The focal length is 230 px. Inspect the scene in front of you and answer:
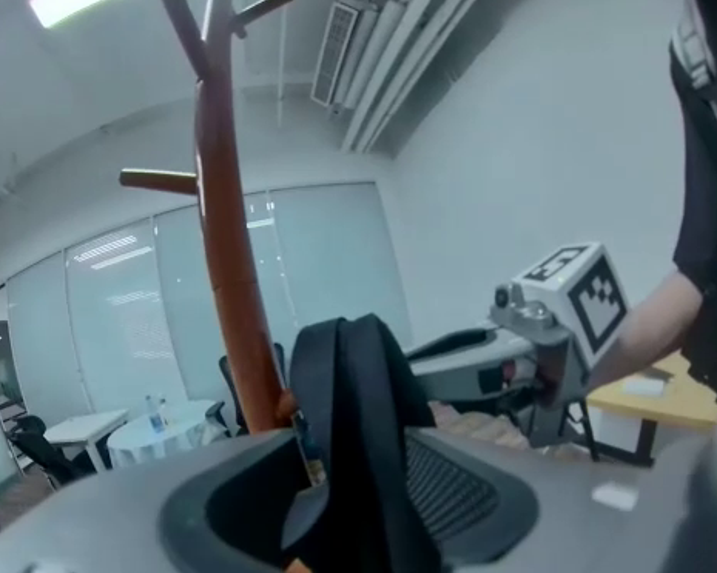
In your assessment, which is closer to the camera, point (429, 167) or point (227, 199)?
point (227, 199)

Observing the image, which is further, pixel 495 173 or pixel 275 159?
pixel 275 159

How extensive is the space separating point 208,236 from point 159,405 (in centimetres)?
164.0

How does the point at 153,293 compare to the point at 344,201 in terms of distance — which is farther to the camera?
the point at 344,201

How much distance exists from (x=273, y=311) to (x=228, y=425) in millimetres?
1087

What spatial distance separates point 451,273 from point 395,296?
0.61 m

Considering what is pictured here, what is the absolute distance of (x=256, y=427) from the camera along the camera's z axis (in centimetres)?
13.8

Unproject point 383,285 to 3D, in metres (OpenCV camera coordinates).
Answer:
(0.252, -0.010, 2.382)

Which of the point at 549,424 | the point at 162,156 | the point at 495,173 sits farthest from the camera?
the point at 162,156

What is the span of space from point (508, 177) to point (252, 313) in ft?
6.14

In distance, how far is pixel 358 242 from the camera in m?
2.34

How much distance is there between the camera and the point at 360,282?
228.9 cm

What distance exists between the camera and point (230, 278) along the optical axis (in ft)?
0.48

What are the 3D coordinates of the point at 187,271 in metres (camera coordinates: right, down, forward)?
(-1.470, -0.169, 1.744)

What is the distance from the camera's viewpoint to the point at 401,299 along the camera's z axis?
2.44 meters

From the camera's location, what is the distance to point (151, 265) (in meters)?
1.64

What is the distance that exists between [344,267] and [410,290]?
0.77m

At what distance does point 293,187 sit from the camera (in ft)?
7.12

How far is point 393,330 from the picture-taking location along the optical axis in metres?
2.36

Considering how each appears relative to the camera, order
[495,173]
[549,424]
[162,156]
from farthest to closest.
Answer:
[162,156]
[495,173]
[549,424]

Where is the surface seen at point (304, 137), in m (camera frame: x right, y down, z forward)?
(-0.546, -1.590, 2.275)

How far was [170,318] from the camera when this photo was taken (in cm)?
164.0

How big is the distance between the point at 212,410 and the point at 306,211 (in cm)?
185.0
